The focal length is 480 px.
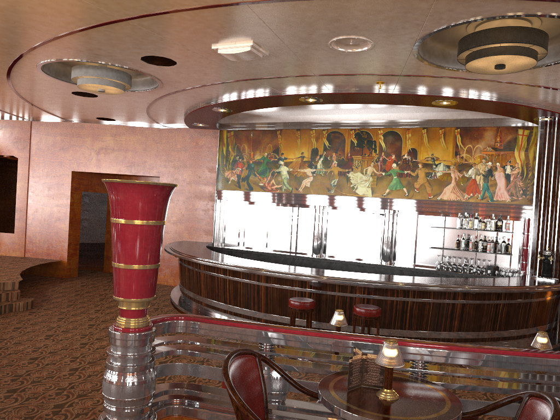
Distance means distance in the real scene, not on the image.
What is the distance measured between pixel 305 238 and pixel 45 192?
6.11 metres

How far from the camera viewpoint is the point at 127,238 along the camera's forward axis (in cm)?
244

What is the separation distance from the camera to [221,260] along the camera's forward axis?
757cm

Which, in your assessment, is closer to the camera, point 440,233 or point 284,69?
point 284,69

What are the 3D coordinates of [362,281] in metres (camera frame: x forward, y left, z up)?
(6.35, -1.08, -0.85)

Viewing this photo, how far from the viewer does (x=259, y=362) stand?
2.52m

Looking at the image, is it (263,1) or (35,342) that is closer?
(263,1)

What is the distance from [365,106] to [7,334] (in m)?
6.61

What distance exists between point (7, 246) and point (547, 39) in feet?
37.3

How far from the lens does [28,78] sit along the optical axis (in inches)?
283

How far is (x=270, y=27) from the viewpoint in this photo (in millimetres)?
4525

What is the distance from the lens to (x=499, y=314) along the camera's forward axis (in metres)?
6.78

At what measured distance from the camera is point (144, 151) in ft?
36.3

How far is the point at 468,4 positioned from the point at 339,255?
256 inches

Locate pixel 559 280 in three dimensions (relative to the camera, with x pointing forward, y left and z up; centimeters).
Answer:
(765, -440, -100)

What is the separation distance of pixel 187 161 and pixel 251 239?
88.2 inches

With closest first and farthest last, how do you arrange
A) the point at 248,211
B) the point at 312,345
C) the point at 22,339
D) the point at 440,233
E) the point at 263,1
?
1. the point at 312,345
2. the point at 263,1
3. the point at 22,339
4. the point at 440,233
5. the point at 248,211

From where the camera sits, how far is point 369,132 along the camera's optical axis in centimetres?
935

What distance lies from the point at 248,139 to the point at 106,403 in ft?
27.5

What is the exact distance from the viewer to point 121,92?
700 centimetres

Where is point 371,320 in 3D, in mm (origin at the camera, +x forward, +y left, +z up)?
(6554, -1238, -1406)

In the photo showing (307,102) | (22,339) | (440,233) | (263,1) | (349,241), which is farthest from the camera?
(349,241)

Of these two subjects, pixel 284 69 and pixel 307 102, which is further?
pixel 307 102
